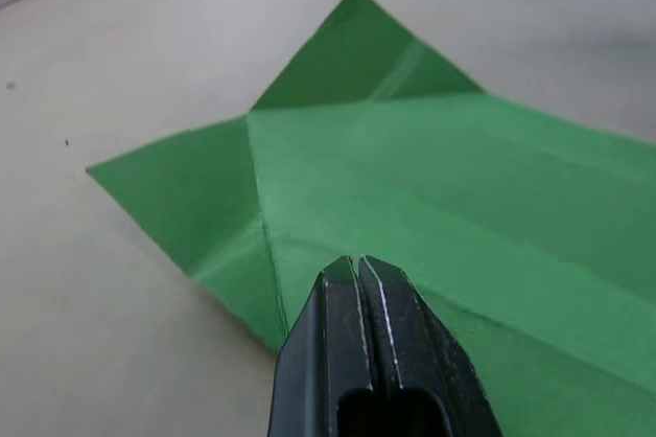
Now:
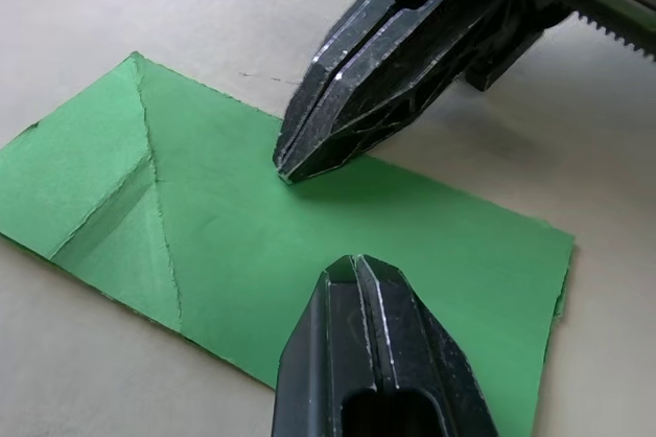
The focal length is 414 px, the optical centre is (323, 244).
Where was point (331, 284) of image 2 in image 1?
on the gripper
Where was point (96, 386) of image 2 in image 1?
[211, 415]
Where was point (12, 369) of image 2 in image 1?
[141, 394]
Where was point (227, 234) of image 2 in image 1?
hidden
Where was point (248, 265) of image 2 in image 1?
hidden
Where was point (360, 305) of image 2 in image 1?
on the gripper
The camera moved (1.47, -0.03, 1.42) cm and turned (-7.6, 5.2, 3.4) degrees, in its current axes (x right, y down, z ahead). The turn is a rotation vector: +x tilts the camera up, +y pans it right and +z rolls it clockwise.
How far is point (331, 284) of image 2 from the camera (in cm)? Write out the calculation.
Same point in image 1: it moves with the camera, so can't triangulate
Depth by eye ≈ 7.6 cm
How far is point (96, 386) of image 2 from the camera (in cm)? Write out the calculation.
Same point in image 1: (211, 415)
Lens distortion: small
Corrected for the turn = (211, 415) rotated by (7.6, -5.2, -3.4) degrees = (184, 365)
Disparity in x = 184 − 96 = 88 px
Pixels from centre = 184 − 323 = -139 px
Depth = (focal length × move right − pixels from centre × move ahead) ÷ disparity = (414 × 1.47 − (-139) × 1.42) ÷ 88 = (608.58 − (-197.38)) ÷ 88 = 805.96 ÷ 88 = 9.2 cm
